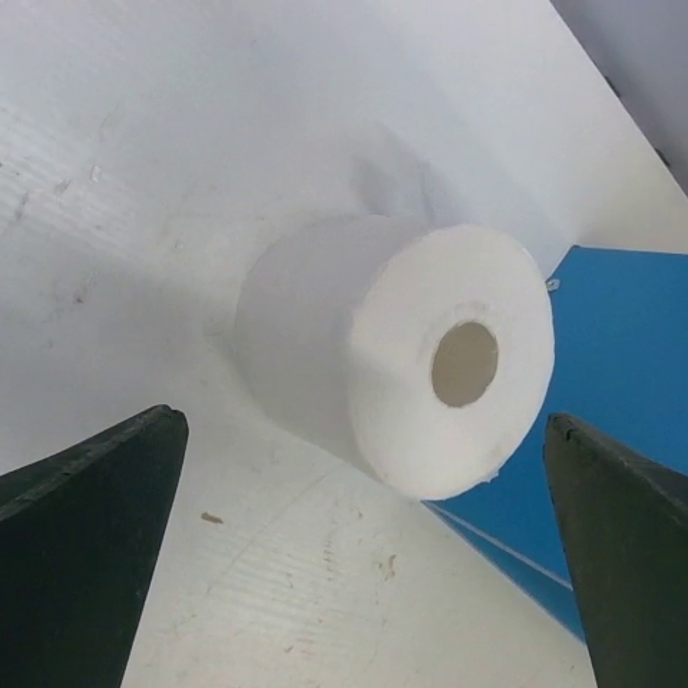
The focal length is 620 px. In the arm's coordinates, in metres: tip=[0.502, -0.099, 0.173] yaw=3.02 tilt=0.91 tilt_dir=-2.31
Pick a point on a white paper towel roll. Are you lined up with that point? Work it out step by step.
White paper towel roll: at (396, 333)
Spot straight below the gripper: (158, 335)
Error right in the picture ≈ 0.054 m
Error up in the picture ≈ 0.009 m
Picture right, in the arm's axes = (cos(yaw), sin(yaw)) = (cos(3.02), sin(3.02)) = (-0.993, 0.121)
Picture up, in the arm's axes = (-sin(yaw), cos(yaw)) = (-0.121, -0.993)
Move = error right × picture right + error up × picture up = 0.054 × (-0.993, 0.121) + 0.009 × (-0.121, -0.993) = (-0.055, -0.002) m
New position = tip + move = (0.502, -0.099) + (-0.055, -0.002) = (0.447, -0.101) m
Length of the move = √((-0.055)² + (-0.002)²) = 0.055 m
Lined up (within 0.02 m)? 0.055 ≥ 0.02, so no
